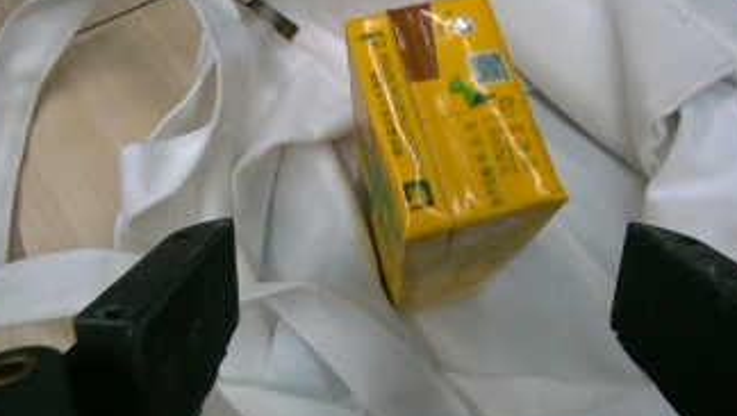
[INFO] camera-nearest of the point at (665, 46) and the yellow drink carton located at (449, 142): the yellow drink carton located at (449, 142)
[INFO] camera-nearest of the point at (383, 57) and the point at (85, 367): the point at (85, 367)
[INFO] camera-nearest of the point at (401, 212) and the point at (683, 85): the point at (401, 212)
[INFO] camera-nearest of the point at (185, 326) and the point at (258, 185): the point at (185, 326)
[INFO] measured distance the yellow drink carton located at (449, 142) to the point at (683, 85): 12.9 centimeters
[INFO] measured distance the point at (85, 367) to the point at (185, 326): 1.4 centimeters
